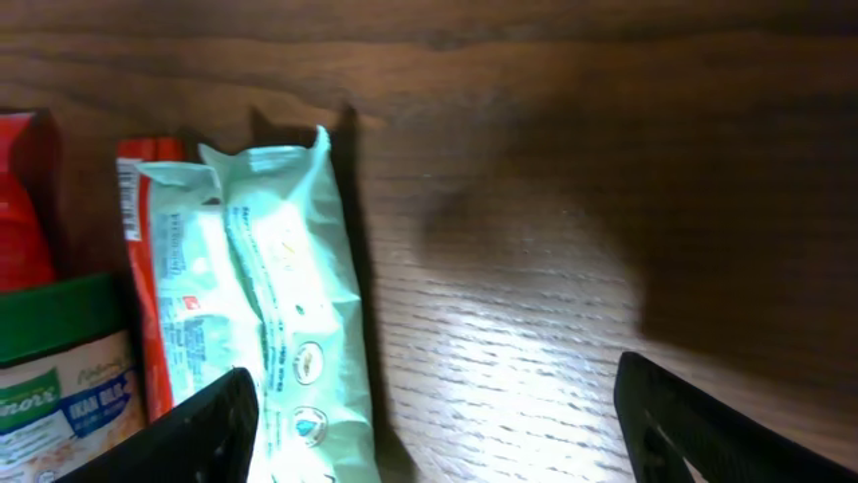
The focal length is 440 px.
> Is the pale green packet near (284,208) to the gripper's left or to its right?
Left
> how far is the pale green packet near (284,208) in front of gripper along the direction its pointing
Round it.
4 centimetres
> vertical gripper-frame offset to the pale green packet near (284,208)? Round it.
Up 3 centimetres
